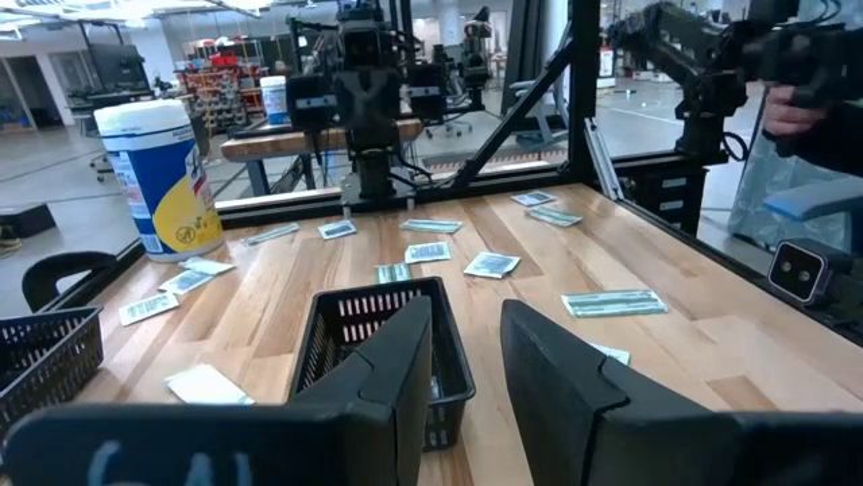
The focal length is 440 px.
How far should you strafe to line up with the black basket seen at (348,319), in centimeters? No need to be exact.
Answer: 9 to the left
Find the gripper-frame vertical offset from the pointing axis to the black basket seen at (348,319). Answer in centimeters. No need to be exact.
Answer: 13 down
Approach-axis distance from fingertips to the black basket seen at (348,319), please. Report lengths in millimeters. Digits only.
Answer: 245
